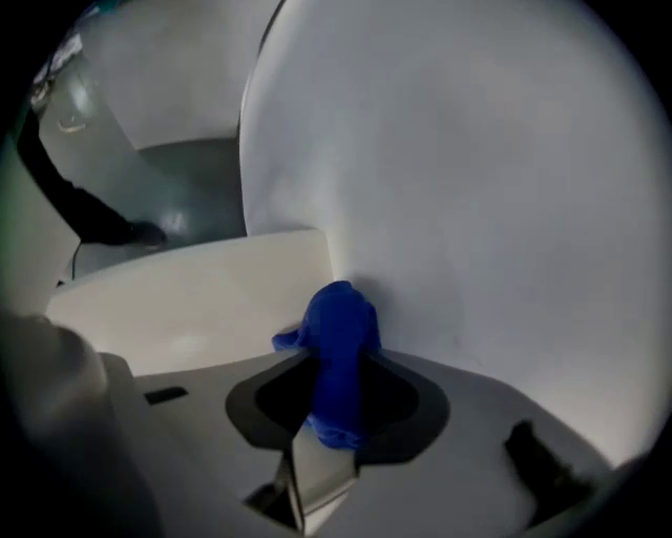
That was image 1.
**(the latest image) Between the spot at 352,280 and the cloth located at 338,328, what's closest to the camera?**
Of the spot at 352,280 and the cloth located at 338,328, nearest the camera position is the cloth located at 338,328.

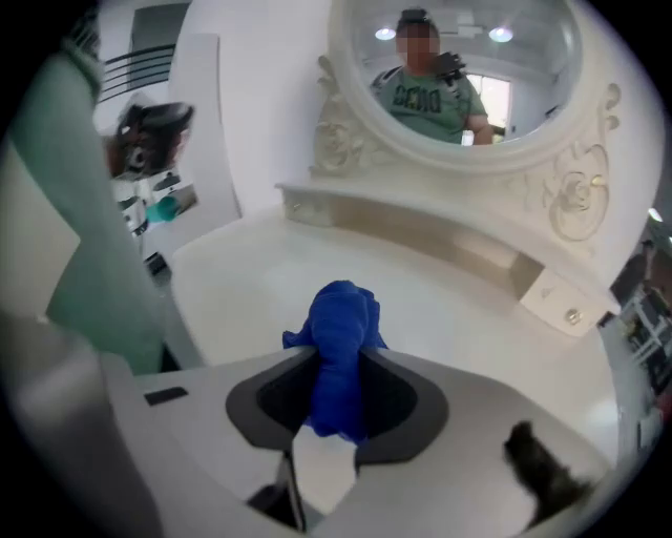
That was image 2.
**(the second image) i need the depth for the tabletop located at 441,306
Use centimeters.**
The estimated depth of the tabletop located at 441,306 from the camera is 17.3 cm.

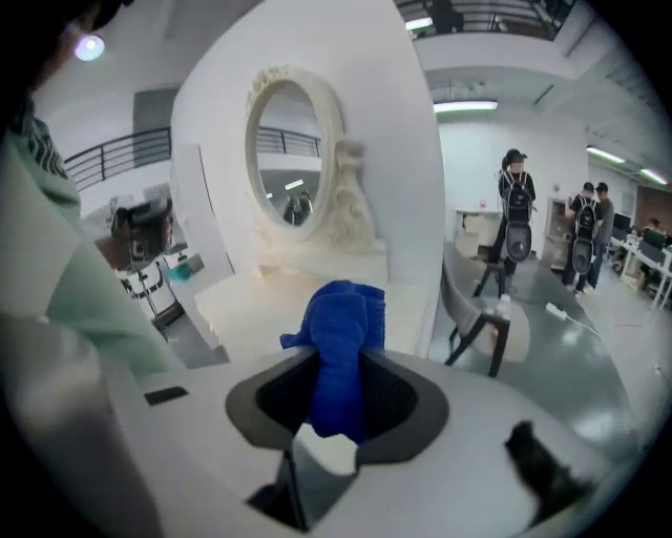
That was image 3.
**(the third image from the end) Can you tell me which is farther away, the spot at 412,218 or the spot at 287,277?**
Measured from the camera, the farther of the spot at 412,218 and the spot at 287,277 is the spot at 287,277.

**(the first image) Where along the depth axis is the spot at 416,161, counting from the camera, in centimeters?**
Measured from the camera, the spot at 416,161 is 7.2 cm away.

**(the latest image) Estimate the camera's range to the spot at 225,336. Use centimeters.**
The camera's distance to the spot at 225,336 comes out to 38.7 cm.

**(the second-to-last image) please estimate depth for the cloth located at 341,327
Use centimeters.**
The camera's distance to the cloth located at 341,327 comes out to 9.9 cm.

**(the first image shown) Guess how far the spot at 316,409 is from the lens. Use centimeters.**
The spot at 316,409 lies at roughly 8.5 cm from the camera.

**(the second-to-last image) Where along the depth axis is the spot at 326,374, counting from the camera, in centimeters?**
The spot at 326,374 sits 9.0 cm from the camera.

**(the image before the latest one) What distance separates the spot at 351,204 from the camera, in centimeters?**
From where the picture was taken, the spot at 351,204 is about 37.2 cm away.

